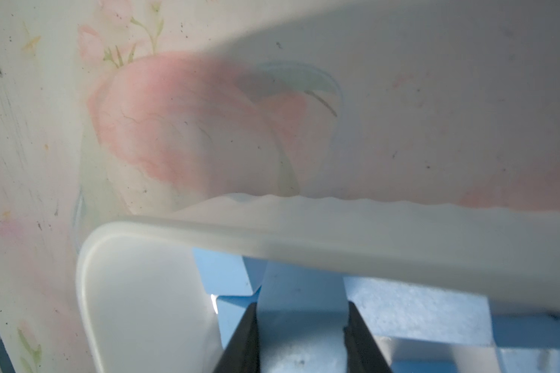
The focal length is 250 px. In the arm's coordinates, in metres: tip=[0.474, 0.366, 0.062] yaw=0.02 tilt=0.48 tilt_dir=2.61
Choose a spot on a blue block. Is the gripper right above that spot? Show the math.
Blue block: pixel (301, 302)
Going straight down, the gripper lands at: (297, 312)
Offset right in the image: about 0.005 m
Offset up in the image: about 0.012 m
Image right, in the arm's axes = (cos(yaw), sin(yaw)) = (cos(0.02), sin(0.02)) = (1.000, 0.020)
Image up, in the arm's axes = (-sin(yaw), cos(yaw)) = (-0.020, 1.000)
Move = offset right * image right + offset up * image up = 0.005 * (1.000, 0.020) + 0.012 * (-0.020, 1.000) = (0.005, 0.012) m
Target = tip + move = (0.474, 0.366) + (0.005, 0.012) = (0.479, 0.378) m
Length of the move = sqrt(0.005^2 + 0.012^2) = 0.013 m
Lined up (within 0.02 m)? 0.013 < 0.02, so yes
